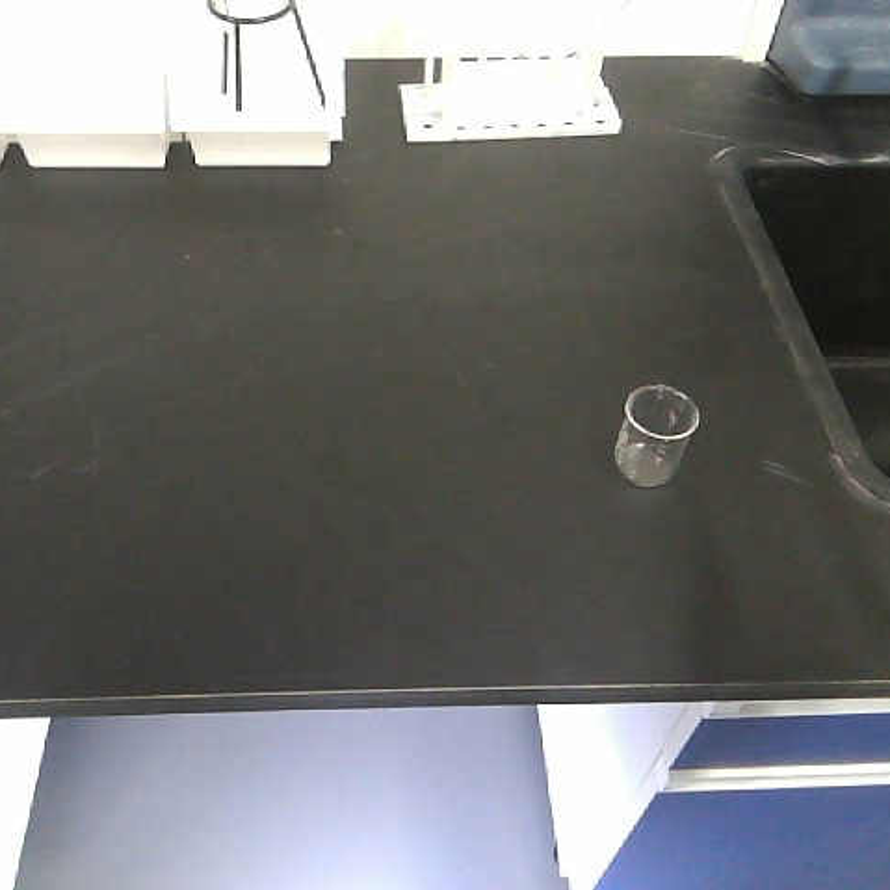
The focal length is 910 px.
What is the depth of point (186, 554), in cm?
60.7
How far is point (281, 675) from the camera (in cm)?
55.4
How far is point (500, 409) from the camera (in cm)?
69.0
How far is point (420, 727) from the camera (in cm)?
133.4
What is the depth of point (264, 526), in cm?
62.2
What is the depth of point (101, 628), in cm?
57.3
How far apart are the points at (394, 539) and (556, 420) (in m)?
0.16
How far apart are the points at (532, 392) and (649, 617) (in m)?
0.20
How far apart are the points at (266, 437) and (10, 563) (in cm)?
19.4
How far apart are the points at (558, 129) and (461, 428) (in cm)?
41.8
